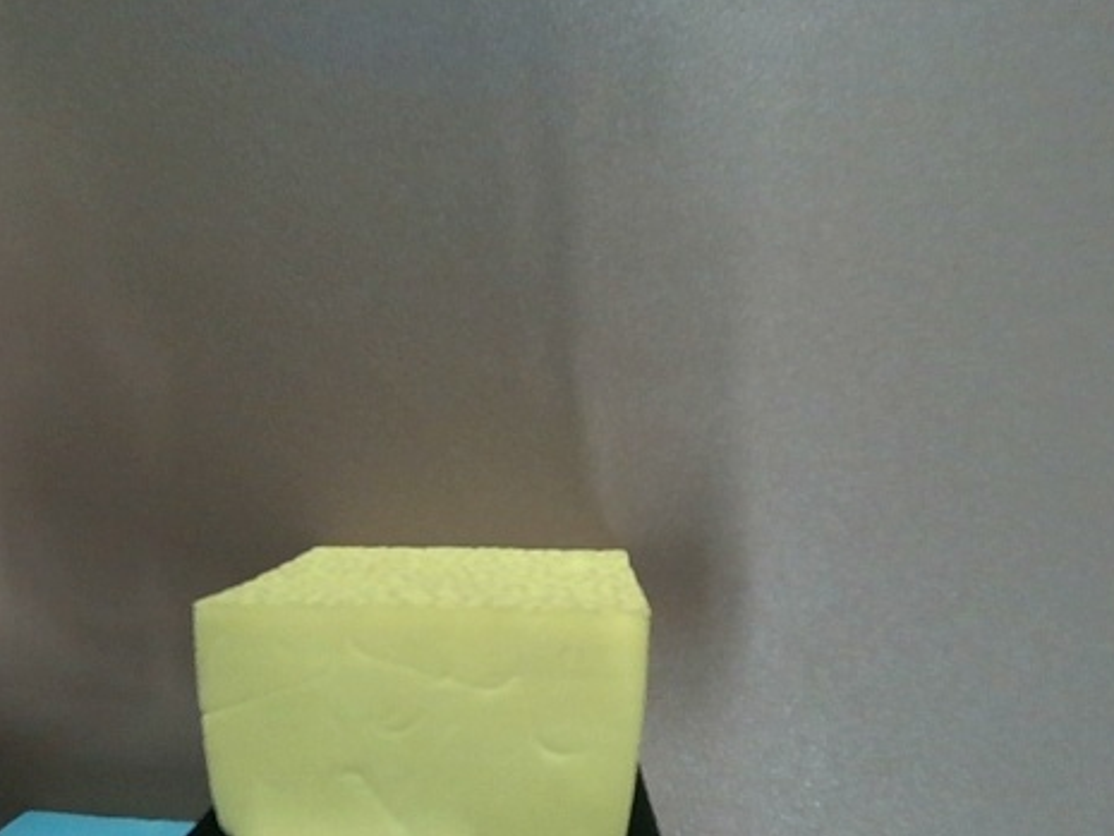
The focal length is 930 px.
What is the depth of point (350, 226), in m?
0.174
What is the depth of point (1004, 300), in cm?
16.4
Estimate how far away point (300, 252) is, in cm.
17.5
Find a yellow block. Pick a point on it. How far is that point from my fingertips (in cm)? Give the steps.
Where the fingertips would meet: pixel (442, 833), depth ≈ 16.4 cm
Yellow block: pixel (422, 712), depth ≈ 11.7 cm
Ahead = object depth - fingertip depth = 11.7 - 16.4 = -4.7 cm
Right of the fingertips ≈ 0.0 cm
Down from the fingertips ≈ -3.3 cm
Straight-line distance = √(ahead² + right² + down²) = √((-4.7)² + 0.0² + (-3.3)²) = 5.7 cm
